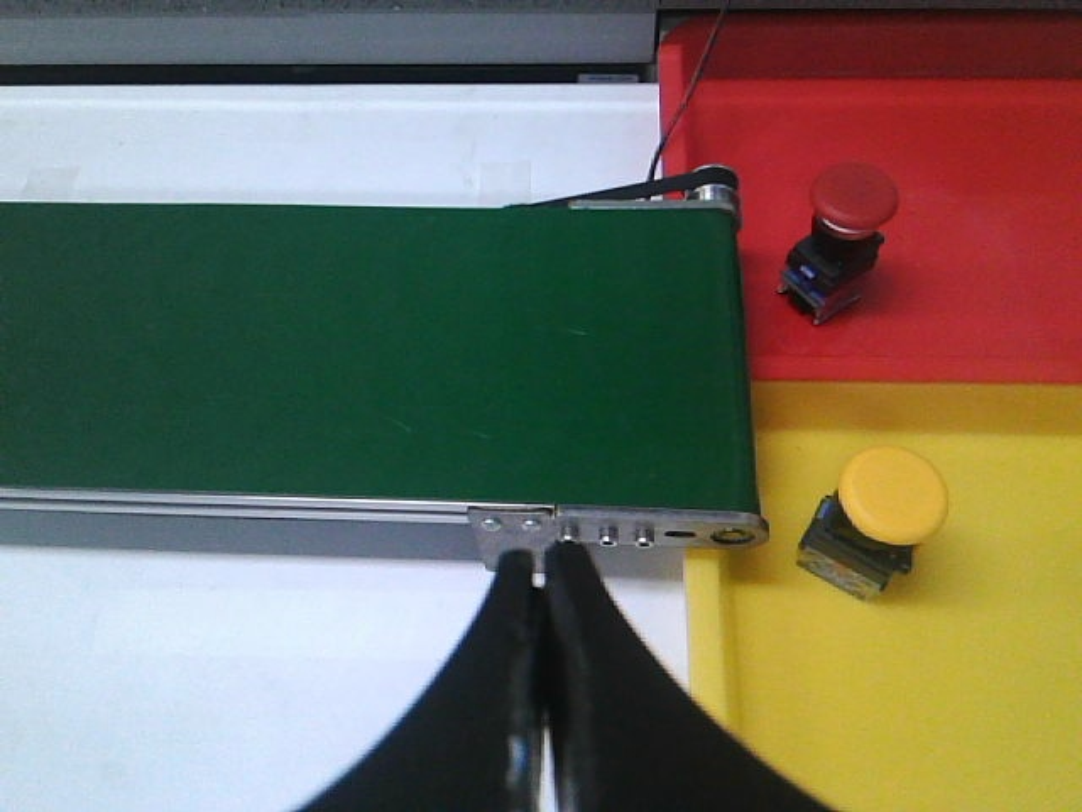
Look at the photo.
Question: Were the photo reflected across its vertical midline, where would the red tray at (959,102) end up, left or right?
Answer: Left

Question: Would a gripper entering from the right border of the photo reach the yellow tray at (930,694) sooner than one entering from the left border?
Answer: Yes

